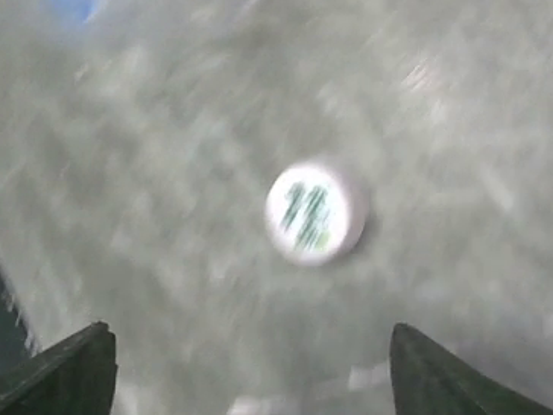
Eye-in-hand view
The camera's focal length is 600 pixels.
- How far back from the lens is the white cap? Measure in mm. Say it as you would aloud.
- One hundred eighty-three millimetres.
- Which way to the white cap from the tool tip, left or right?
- Right.
